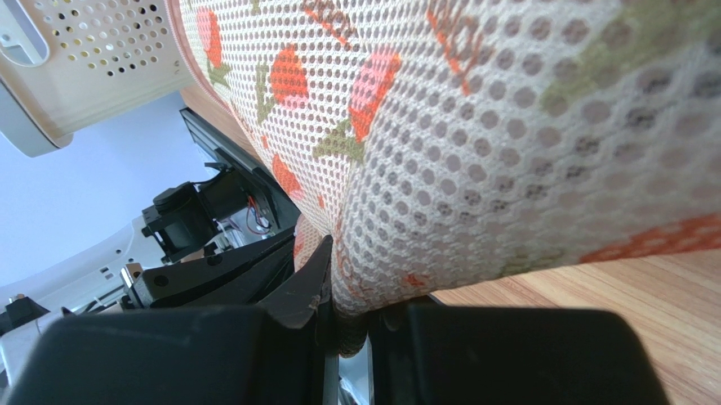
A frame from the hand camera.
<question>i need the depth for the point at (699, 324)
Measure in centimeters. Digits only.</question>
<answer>12.0</answer>
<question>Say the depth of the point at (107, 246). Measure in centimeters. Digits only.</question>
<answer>45.5</answer>
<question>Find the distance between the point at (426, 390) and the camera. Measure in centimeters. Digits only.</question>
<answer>3.0</answer>
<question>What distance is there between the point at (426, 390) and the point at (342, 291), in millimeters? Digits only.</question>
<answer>57</answer>
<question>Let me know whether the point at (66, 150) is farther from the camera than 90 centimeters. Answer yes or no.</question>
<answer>no</answer>
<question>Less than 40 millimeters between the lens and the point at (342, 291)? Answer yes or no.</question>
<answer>no</answer>
